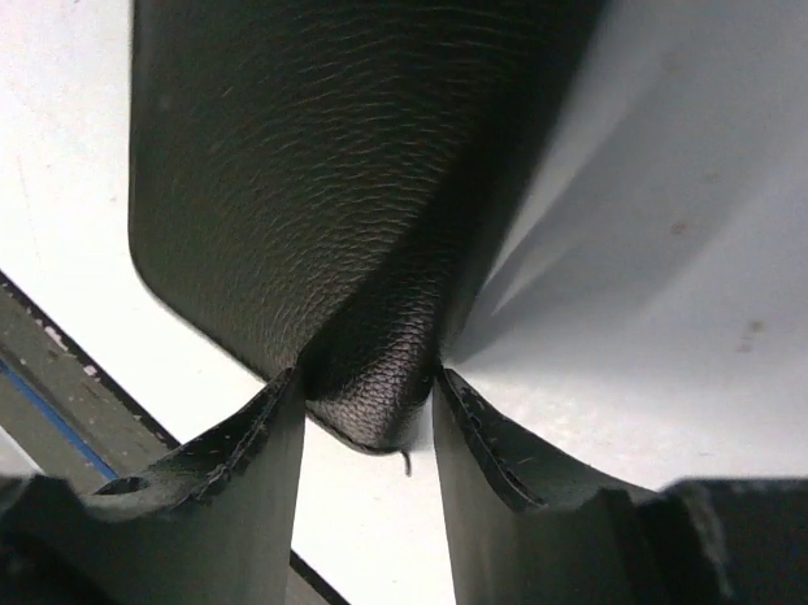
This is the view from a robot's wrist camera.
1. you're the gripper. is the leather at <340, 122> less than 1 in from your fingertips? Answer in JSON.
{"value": false}
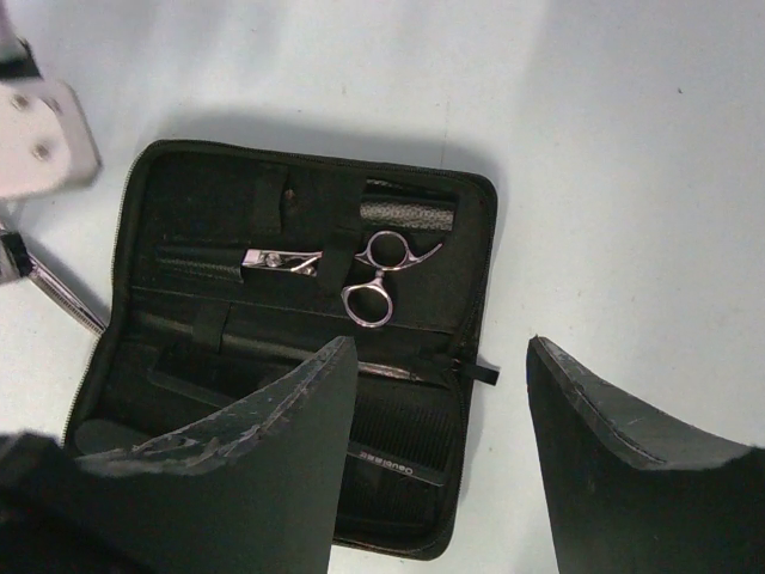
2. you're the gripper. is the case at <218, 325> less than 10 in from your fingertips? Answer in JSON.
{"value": true}
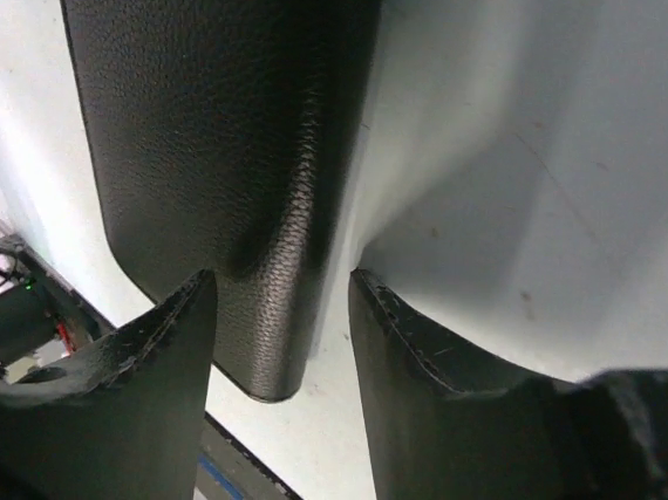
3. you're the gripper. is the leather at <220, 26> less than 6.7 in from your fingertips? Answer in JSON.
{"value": true}
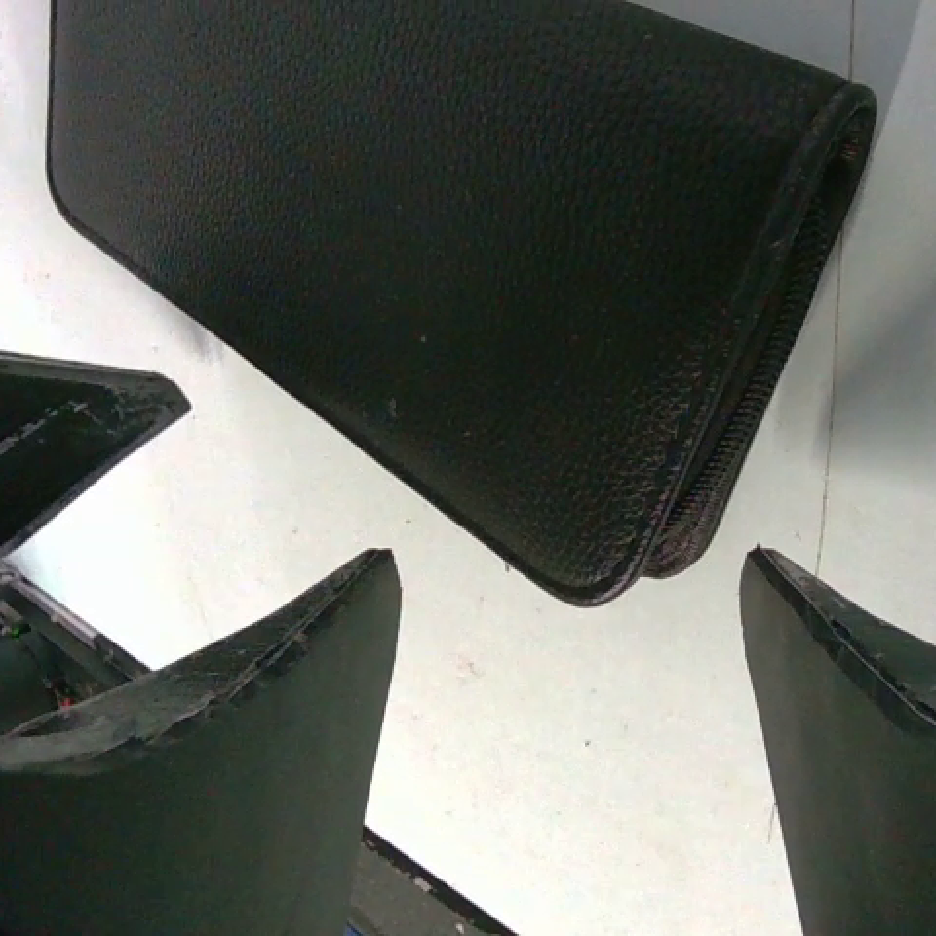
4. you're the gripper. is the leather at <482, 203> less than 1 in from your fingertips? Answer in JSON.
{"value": false}
